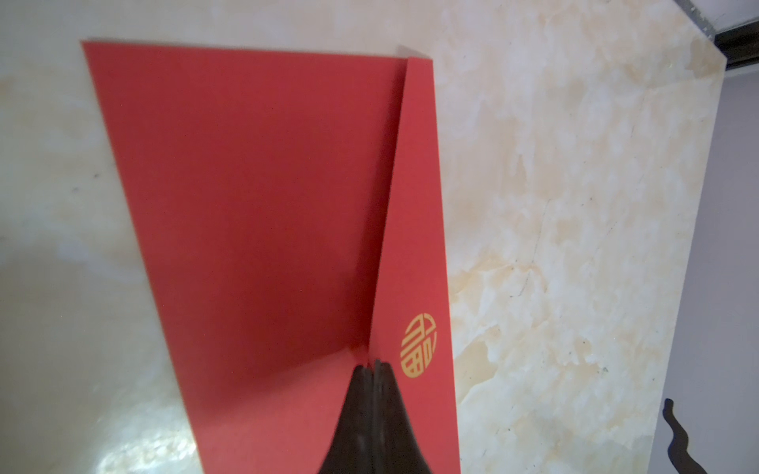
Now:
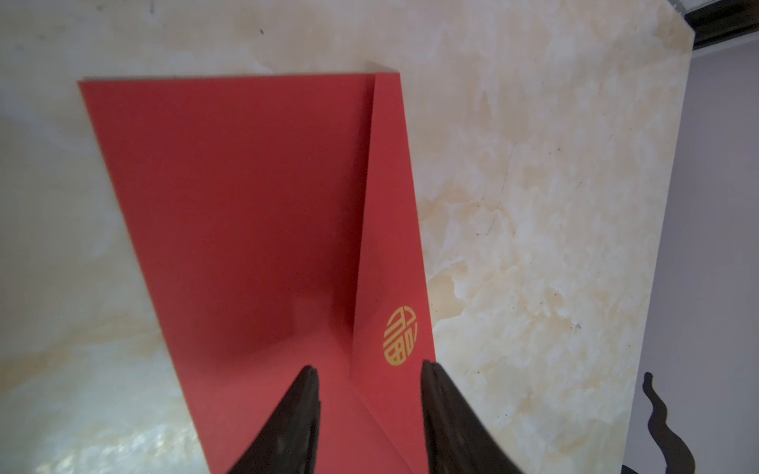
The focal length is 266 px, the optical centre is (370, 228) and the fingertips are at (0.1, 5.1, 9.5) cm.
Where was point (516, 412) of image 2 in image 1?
[544, 462]
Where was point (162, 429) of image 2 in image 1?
out of view
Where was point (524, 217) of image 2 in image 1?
[556, 272]
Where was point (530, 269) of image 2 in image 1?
[560, 321]
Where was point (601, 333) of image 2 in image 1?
[627, 372]
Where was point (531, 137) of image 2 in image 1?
[564, 192]
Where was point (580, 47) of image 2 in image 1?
[615, 95]
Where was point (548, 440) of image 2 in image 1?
out of view
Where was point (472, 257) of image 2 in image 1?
[505, 320]
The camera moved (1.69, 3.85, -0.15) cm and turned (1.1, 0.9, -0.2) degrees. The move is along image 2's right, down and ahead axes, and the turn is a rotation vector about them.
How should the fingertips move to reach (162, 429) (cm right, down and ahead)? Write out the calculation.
In image 1: out of view, so can't triangulate
Depth by eye ≈ 9.7 cm
Right of the camera ≈ -7.6 cm
Down from the camera ≈ 6.9 cm
Offset = (right, down, depth) − fingertips = (-7.6, 6.9, 9.7) − (0.1, 5.1, 9.5) = (-7.7, 1.8, 0.2) cm
Would closing now pinch that exact spot? no
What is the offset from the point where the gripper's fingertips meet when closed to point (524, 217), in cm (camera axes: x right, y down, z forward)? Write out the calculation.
In image 1: (556, 272)
Lens distortion: small
Corrected for the turn = (556, 272) rotated by (-1.1, -0.9, 0.2) degrees = (550, 277)
Disparity in y = 277 − 217 = 60 px
Pixels from centre = 277 − 228 = 49 px
Depth = (focal length × move down − pixels from centre × move ahead) ÷ disparity = (266 × 3.85 − 49 × (-0.15)) ÷ 60 = (1024.1 − (-7.35)) ÷ 60 = 1031.45 ÷ 60 = 17.2 cm
Right of the camera = (x − centre x) × depth ÷ focal length = (524 − 370) × 17.2 ÷ 266 = 10.0 cm
Down from the camera = (y − centre y) × depth ÷ focal length = (217 − 228) × 17.2 ÷ 266 = -0.7 cm
Offset = (right, down, depth) − fingertips = (10.0, -0.7, 17.2) − (0.1, 5.1, 9.5) = (9.9, -5.8, 7.7) cm
Would closing now pinch that exact spot? no
